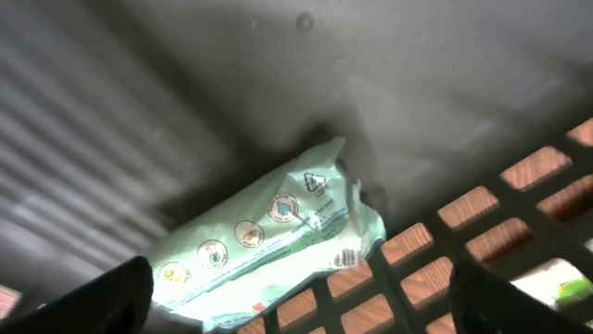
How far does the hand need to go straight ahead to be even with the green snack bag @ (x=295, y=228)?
32 mm
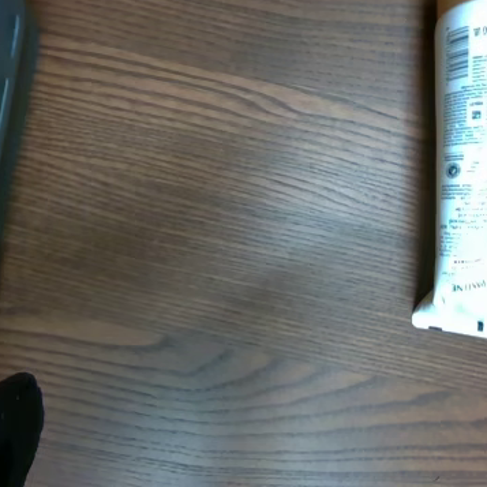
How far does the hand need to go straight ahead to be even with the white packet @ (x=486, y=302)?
130 mm
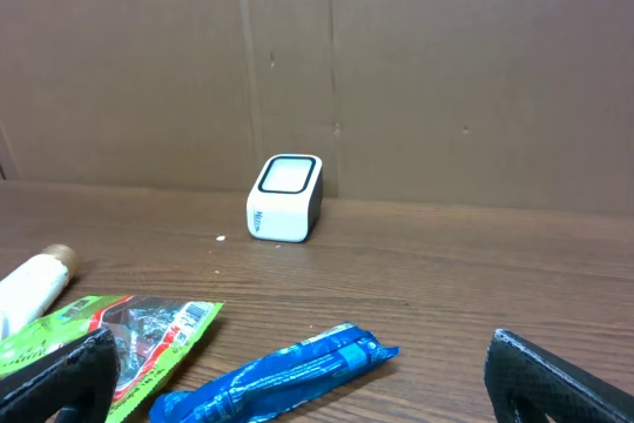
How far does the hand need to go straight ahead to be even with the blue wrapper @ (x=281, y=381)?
123 mm
